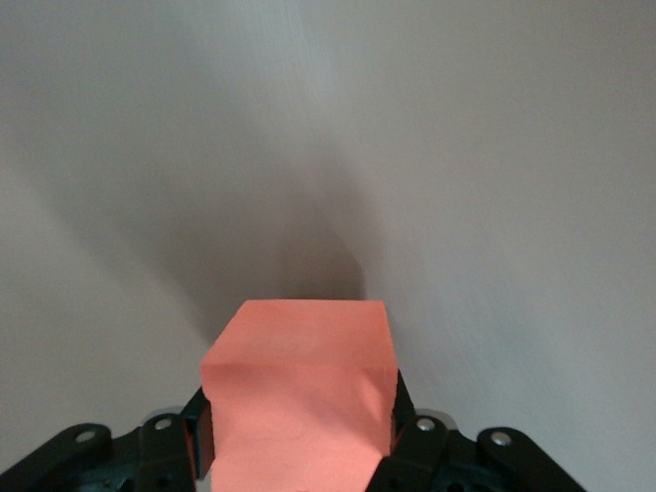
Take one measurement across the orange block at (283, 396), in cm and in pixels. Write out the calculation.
True span ~ 6.0 cm
Edge pixels: (206, 396), (394, 396)
Span in the image = 394 - 206 = 188 px
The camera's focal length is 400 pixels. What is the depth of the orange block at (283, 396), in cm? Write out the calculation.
Distance = focal length * true span / span in the image = 400 * 6.0 / 188 = 12.8 cm
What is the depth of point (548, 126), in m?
0.177
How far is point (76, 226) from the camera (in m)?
0.192
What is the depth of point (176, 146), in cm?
18.2
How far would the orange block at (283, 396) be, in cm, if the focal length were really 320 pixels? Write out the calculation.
Distance = focal length * true span / span in the image = 320 * 6.0 / 188 = 10.2 cm
